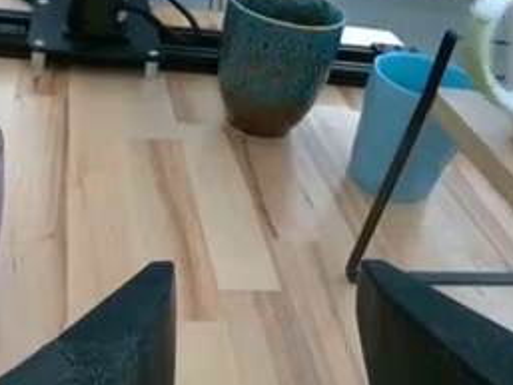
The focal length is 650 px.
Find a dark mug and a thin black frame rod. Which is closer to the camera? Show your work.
Dark mug: at (290, 42), depth ~ 51.0 cm
Thin black frame rod: at (420, 116), depth ~ 36.5 cm
Comparison: 36.5 < 51.0
Answer: thin black frame rod
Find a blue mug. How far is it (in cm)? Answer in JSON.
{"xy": [402, 68], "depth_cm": 52.9}
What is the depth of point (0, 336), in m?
0.35
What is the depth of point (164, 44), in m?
0.66
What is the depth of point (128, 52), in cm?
62.4
